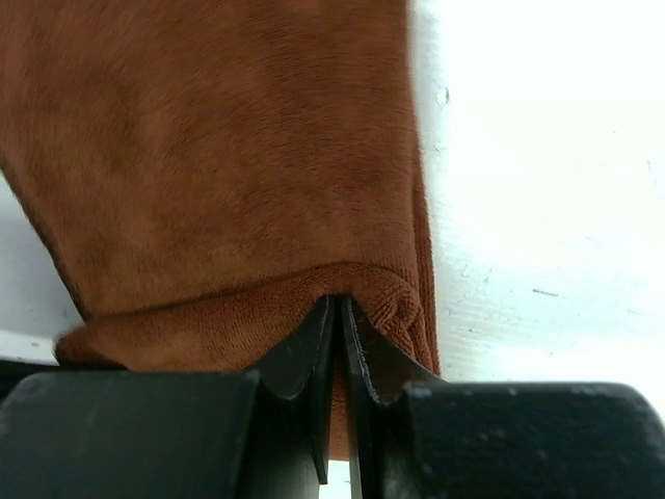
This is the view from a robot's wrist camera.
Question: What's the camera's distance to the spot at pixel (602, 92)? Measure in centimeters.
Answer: 12.4 cm.

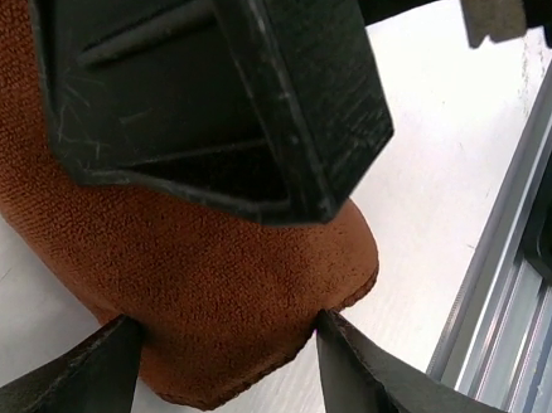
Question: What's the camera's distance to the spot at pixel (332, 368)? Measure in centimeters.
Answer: 12.3 cm.

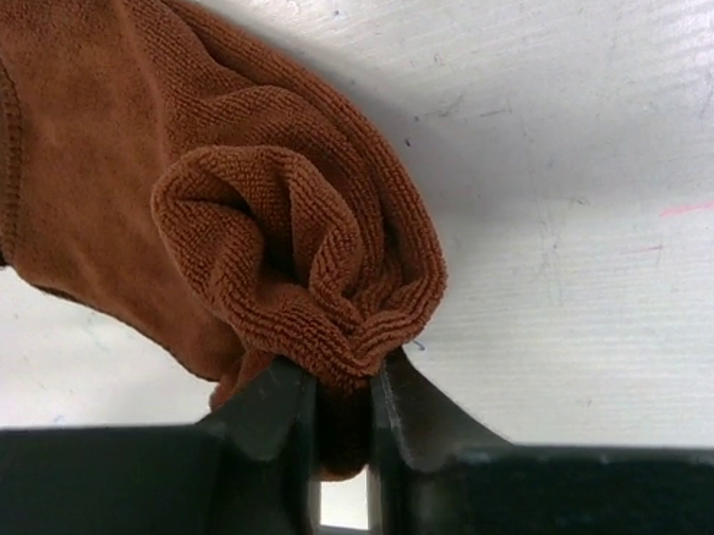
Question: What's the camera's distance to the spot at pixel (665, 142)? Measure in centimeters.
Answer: 14.9 cm.

